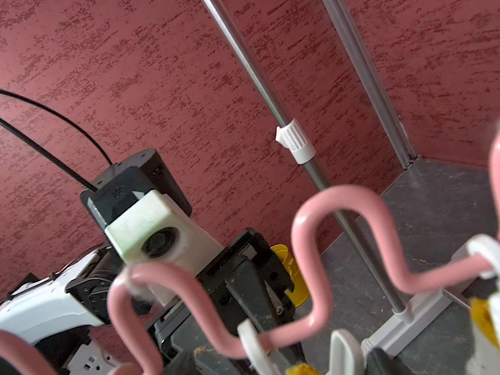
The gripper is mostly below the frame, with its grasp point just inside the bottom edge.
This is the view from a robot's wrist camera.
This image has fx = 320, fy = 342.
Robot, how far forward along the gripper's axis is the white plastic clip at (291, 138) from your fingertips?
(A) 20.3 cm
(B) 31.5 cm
B
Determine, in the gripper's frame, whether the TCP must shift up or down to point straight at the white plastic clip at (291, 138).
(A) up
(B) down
B
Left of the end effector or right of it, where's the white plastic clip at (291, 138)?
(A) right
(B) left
A
